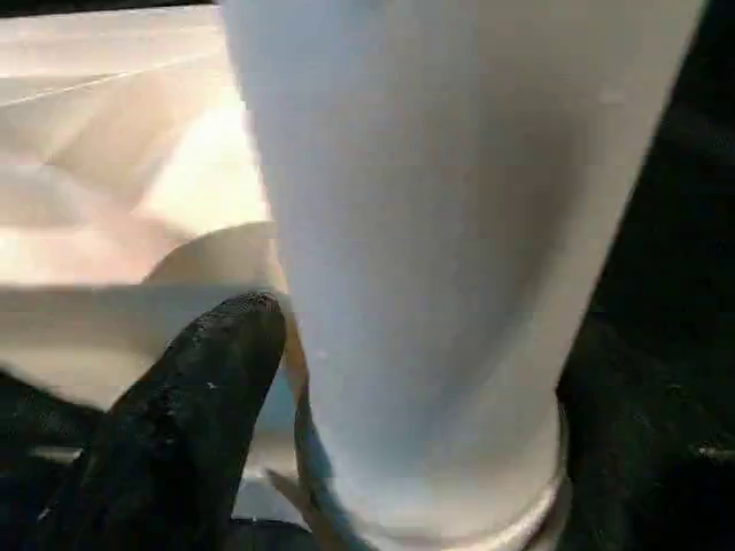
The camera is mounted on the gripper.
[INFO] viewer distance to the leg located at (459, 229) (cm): 4.6
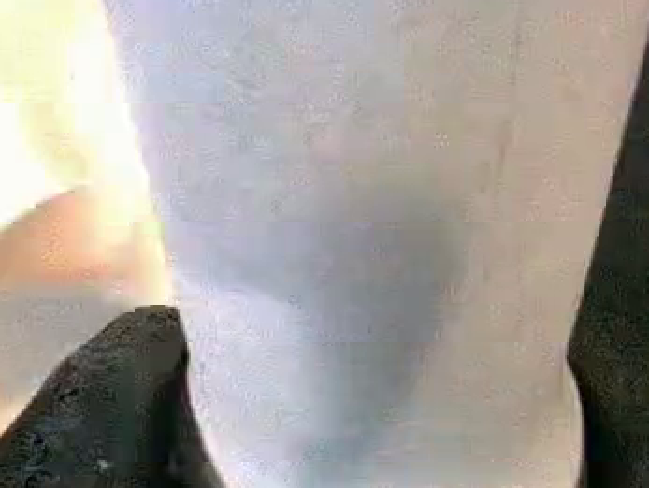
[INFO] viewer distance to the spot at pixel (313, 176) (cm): 5.3
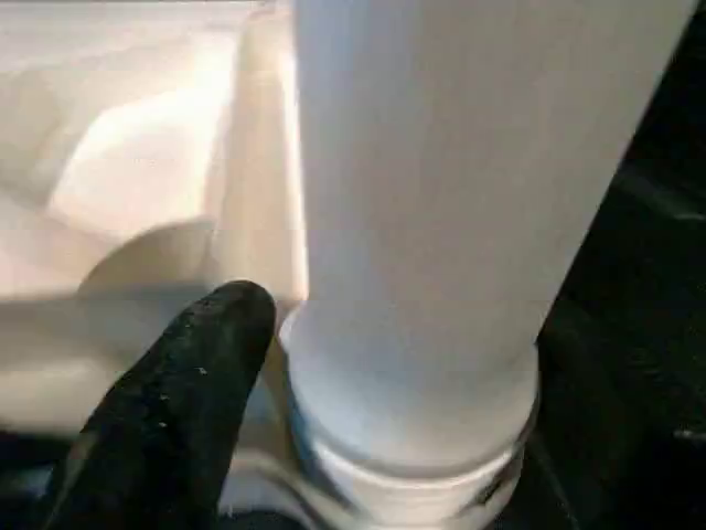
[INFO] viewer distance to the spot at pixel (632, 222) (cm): 20.9
